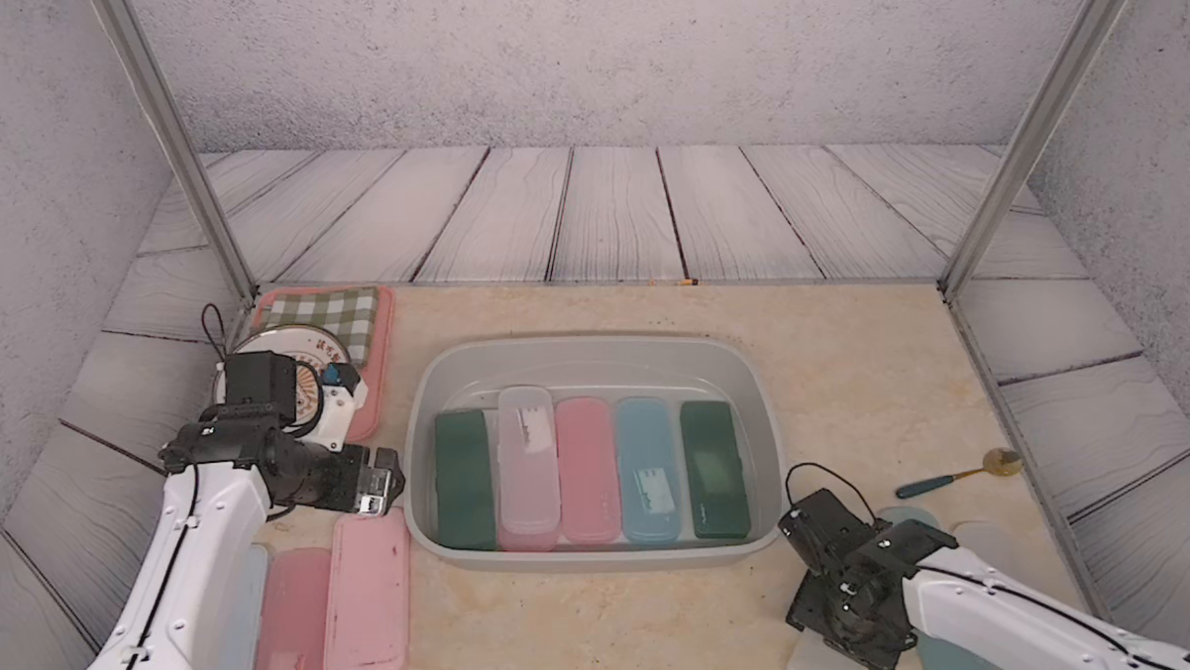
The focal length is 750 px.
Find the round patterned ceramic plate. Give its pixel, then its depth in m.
(308, 348), 1.121 m
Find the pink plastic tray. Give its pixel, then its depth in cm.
(373, 377), 111.0 cm
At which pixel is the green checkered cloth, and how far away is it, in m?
(346, 312), 1.185 m
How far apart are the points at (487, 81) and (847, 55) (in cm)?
47.2
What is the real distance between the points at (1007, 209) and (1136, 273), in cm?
26.5
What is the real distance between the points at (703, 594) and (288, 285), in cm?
82.7
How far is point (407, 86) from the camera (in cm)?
100.9
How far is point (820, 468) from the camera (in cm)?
77.4
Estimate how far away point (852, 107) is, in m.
1.03
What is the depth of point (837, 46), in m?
0.96
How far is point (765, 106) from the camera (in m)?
1.03
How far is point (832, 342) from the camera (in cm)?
115.9
